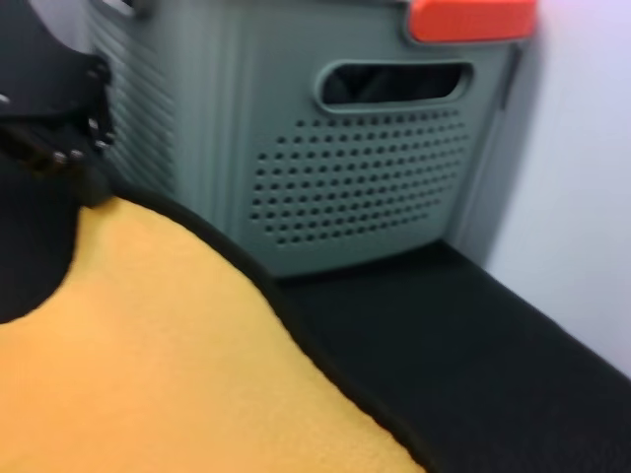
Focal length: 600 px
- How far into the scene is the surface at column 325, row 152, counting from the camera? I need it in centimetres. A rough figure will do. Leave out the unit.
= 37
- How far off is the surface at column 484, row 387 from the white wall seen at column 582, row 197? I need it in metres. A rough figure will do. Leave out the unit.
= 0.15
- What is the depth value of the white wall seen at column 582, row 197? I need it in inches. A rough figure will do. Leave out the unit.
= 16
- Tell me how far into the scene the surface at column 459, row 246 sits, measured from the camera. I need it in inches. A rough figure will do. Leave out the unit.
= 20
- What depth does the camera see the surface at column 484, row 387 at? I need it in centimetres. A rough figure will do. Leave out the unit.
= 35
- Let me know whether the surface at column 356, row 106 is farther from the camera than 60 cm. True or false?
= false
